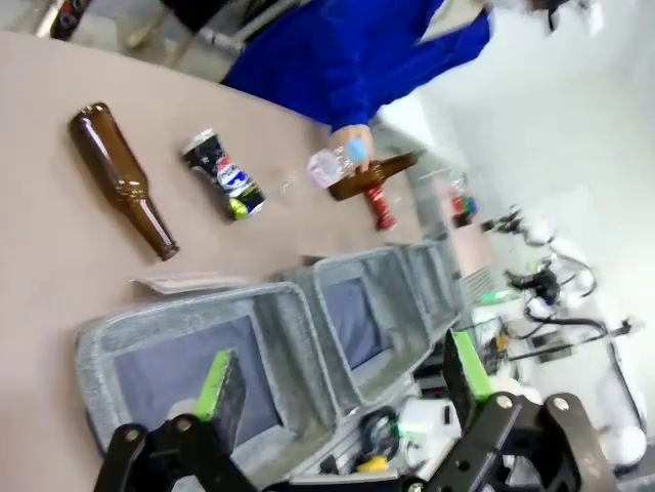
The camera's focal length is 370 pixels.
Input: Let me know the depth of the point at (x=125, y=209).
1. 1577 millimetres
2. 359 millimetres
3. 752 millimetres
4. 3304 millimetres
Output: 2
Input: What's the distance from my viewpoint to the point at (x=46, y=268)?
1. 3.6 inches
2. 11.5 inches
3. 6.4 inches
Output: 2
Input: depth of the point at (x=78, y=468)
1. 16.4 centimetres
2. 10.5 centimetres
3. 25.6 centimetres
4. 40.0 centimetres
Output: 3
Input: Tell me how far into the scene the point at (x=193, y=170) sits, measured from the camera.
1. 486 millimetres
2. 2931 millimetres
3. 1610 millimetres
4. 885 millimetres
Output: 1
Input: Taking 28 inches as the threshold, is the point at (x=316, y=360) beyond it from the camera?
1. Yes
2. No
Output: 2
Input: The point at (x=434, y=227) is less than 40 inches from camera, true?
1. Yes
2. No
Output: 2
